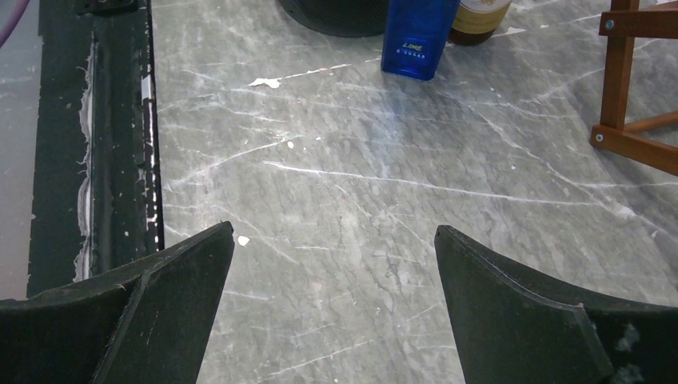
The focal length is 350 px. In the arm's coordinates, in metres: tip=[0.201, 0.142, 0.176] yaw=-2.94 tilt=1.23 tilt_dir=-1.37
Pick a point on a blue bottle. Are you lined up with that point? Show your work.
Blue bottle: at (420, 19)
Going straight down, the gripper lands at: (340, 279)
Gap right in the image: about 0.073 m
Gap up in the image: about 0.220 m
Image right, in the arm's axes = (cos(yaw), sin(yaw)) = (cos(-2.94), sin(-2.94)) = (-0.980, -0.200)
Image up, in the arm's axes = (-sin(yaw), cos(yaw)) = (0.200, -0.980)
Move = gap right * image right + gap up * image up = 0.073 * (-0.980, -0.200) + 0.220 * (0.200, -0.980) = (-0.028, -0.230) m
Goal = tip + move = (0.201, 0.142) + (-0.028, -0.230) = (0.173, -0.088) m
Distance to move = sqrt((-0.028)^2 + (-0.230)^2) = 0.232 m
Lined up (within 0.02 m)? 0.232 >= 0.02, so no
